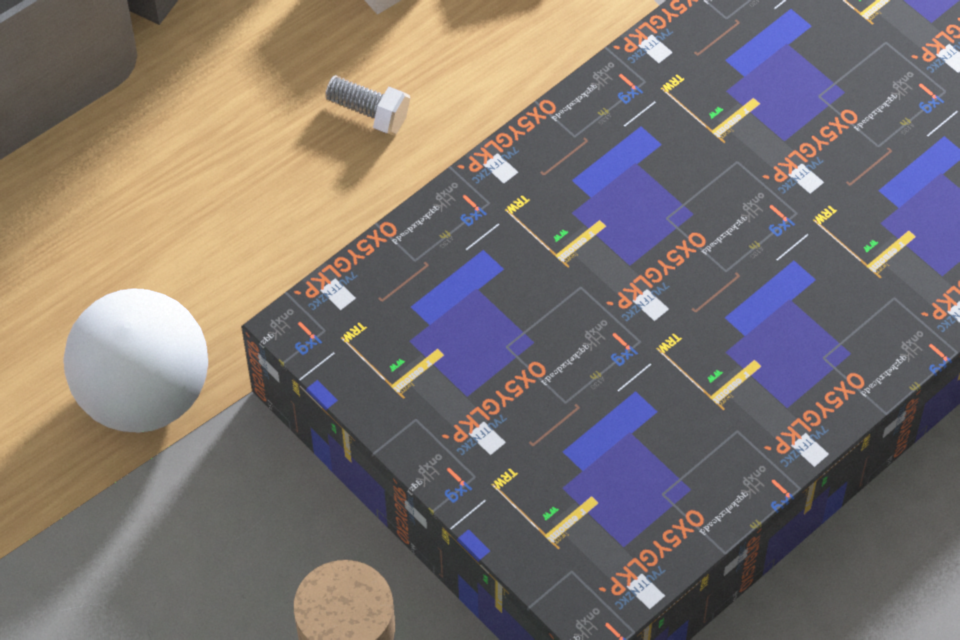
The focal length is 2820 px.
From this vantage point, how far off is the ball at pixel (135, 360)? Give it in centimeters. Around 109.6 centimeters.
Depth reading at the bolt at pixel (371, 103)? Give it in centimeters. Around 120.5 centimeters.
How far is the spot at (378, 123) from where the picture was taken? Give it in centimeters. Around 120.1 centimeters.
